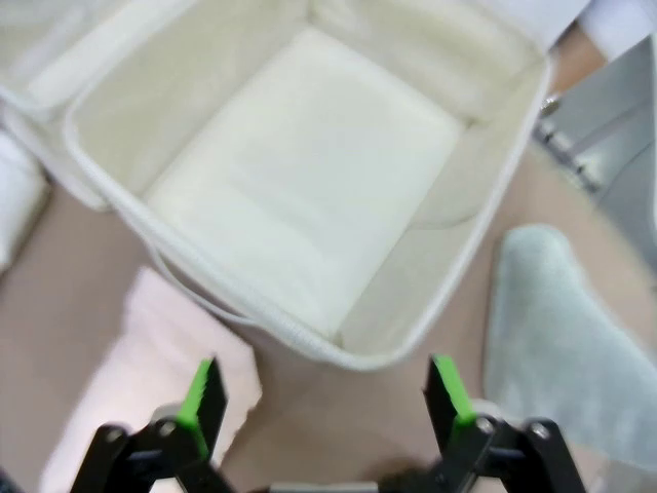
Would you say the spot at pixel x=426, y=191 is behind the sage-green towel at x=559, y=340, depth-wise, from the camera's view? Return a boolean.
true

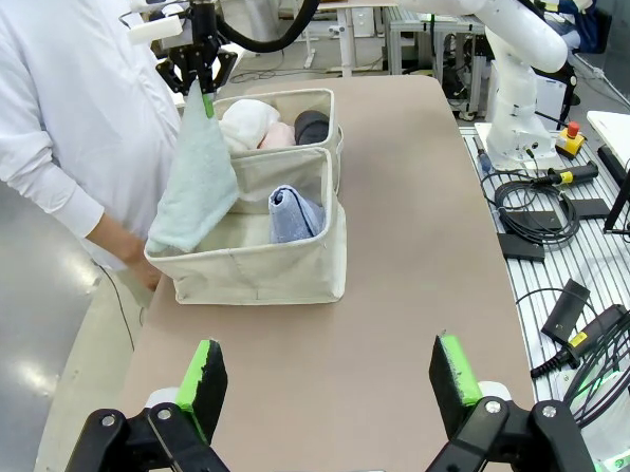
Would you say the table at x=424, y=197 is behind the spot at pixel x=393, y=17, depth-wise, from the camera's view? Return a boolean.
false

